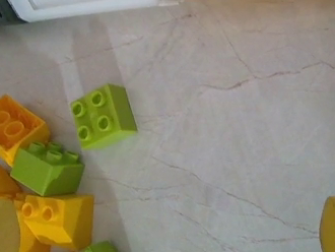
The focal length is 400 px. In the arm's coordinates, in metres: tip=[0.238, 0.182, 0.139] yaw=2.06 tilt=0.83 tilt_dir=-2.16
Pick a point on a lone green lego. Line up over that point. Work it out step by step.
Lone green lego: at (104, 114)
Where the gripper would land: (284, 190)
Offset right in the image ≈ -0.099 m
Offset up in the image ≈ 0.045 m
Image right, in the arm's axes = (cos(yaw), sin(yaw)) = (cos(2.06), sin(2.06)) = (-0.470, 0.883)
Image up, in the arm's axes = (-sin(yaw), cos(yaw)) = (-0.883, -0.470)
Move = offset right · image right + offset up · image up = -0.099 · (-0.470, 0.883) + 0.045 · (-0.883, -0.470) = (0.007, -0.109) m
Target = tip + move = (0.238, 0.182) + (0.007, -0.109) = (0.245, 0.073) m
Distance to move = √(0.007² + (-0.109)²) = 0.109 m
Lined up to begin with (within 0.02 m)? 0.109 ≥ 0.02, so no
